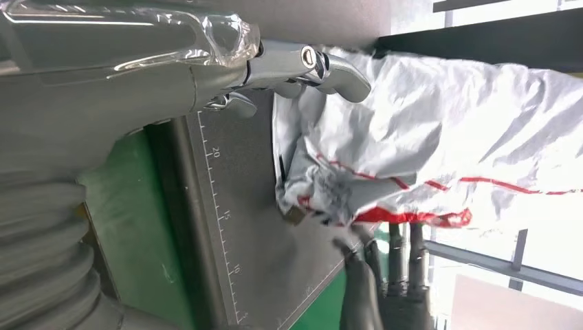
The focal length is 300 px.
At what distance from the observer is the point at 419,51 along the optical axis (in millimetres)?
339
